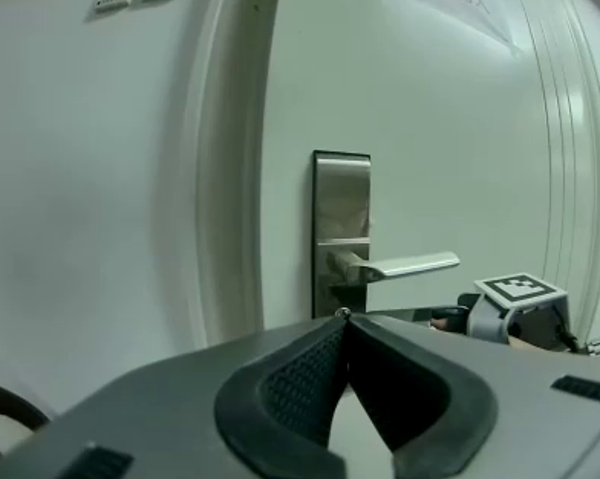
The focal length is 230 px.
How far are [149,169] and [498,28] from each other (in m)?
0.690

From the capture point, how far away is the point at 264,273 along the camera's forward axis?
269 mm

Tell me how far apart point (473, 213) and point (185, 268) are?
432mm

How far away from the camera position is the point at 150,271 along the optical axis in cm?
34.0

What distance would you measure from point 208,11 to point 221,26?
51mm

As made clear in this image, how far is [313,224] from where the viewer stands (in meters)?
0.259

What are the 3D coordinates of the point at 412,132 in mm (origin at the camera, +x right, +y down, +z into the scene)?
(145, -139, 256)

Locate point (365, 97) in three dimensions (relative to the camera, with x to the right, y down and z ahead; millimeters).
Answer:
(77, -176, 244)

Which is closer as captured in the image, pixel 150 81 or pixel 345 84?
pixel 345 84

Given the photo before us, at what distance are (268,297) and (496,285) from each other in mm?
233

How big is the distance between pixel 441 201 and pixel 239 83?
33.0 centimetres

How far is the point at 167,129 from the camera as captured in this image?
306 mm

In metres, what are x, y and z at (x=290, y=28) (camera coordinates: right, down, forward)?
(-0.024, -0.260, 0.220)

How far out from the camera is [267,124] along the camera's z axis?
24.2 centimetres

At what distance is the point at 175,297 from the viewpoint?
1.125 ft

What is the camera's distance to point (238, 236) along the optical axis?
0.309 m

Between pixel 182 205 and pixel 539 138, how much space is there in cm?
65.9

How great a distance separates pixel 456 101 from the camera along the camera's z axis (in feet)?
0.831

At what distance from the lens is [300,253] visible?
26.9 cm

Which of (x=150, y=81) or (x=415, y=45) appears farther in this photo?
(x=150, y=81)

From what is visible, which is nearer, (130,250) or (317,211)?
(317,211)
